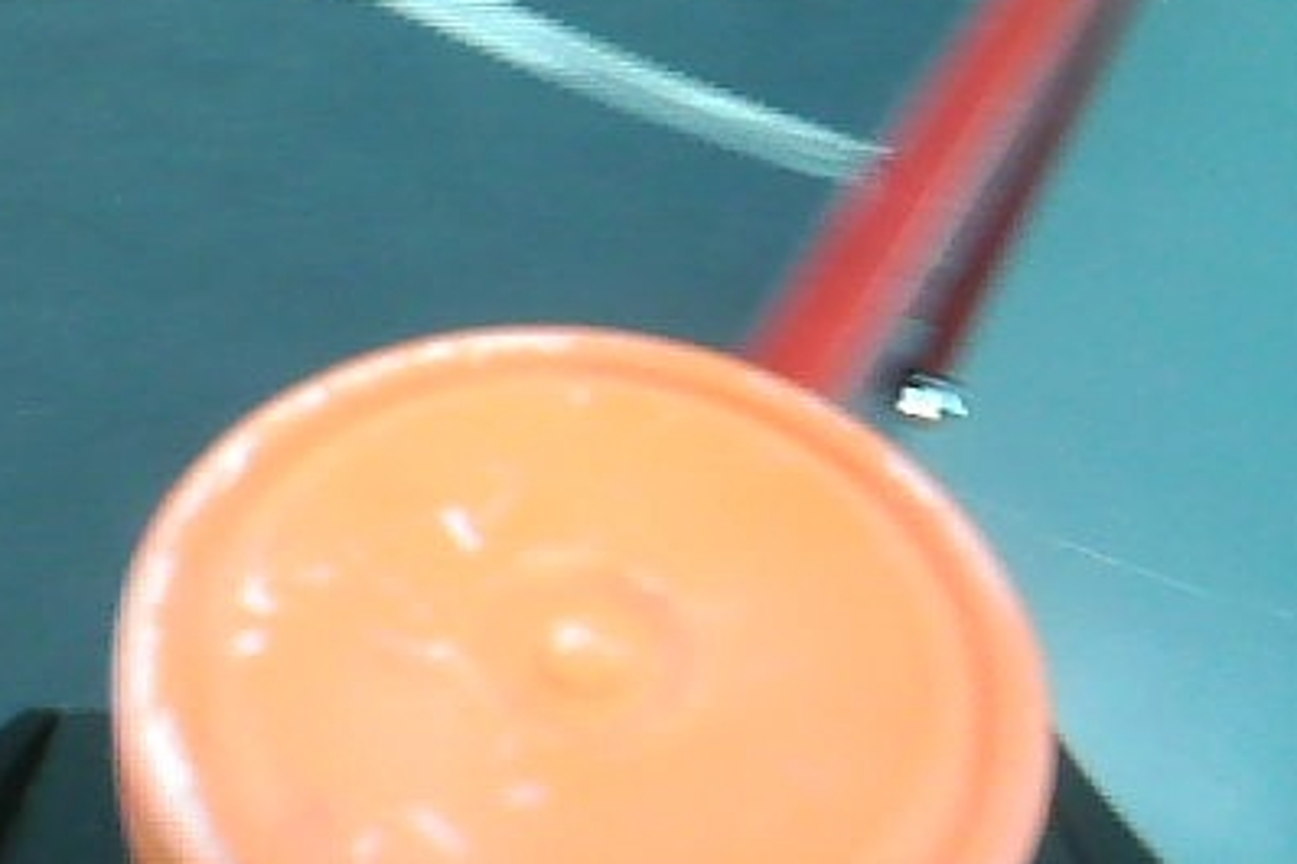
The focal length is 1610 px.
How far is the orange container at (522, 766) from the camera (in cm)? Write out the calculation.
True size ≈ 4.8 cm
Opposite edges: (118, 766), (1050, 766)
Size in the image = 1050 − 118 = 932 px
Distance = focal length × true size ÷ size in the image = 1610 × 4.8 ÷ 932 = 8.3 cm
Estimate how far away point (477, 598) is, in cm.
8.9
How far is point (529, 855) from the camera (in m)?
0.078
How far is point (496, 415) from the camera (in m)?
0.099
